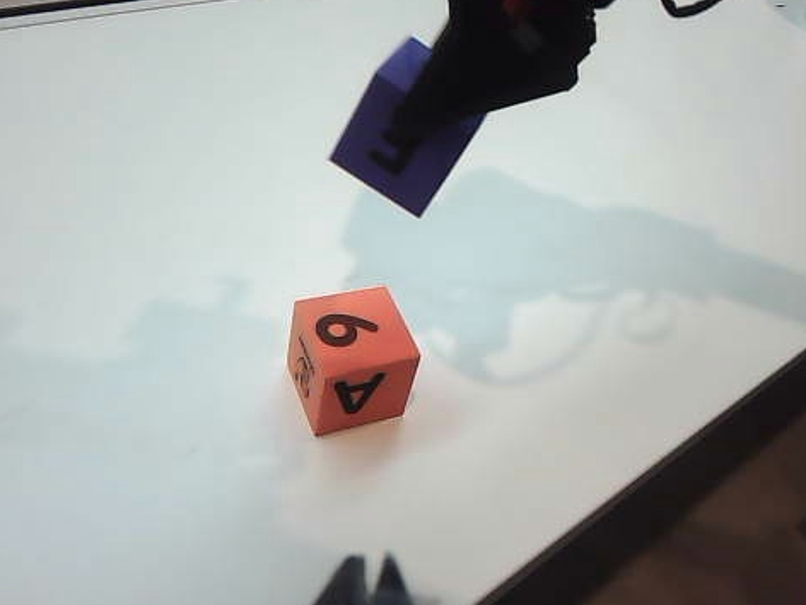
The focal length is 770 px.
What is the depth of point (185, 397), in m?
0.40
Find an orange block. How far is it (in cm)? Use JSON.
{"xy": [354, 356], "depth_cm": 37.8}
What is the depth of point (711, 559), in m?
1.22
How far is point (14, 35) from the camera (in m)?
0.59
